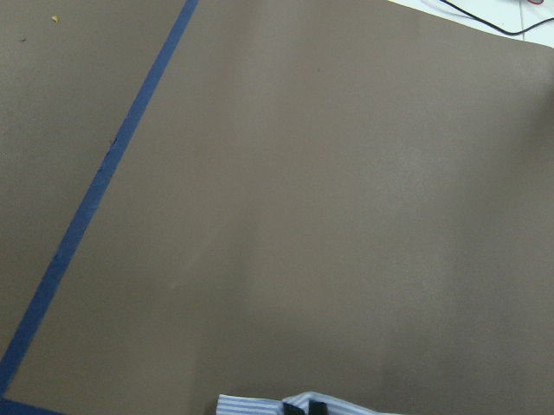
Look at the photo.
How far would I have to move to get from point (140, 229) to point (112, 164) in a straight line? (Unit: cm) 5.0 cm
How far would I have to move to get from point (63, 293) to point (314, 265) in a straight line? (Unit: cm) 14.8 cm
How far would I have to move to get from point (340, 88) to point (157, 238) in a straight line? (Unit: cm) 18.9 cm
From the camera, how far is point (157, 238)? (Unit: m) 0.248 m
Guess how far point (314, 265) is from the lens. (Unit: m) 0.259 m
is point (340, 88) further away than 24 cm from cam Yes
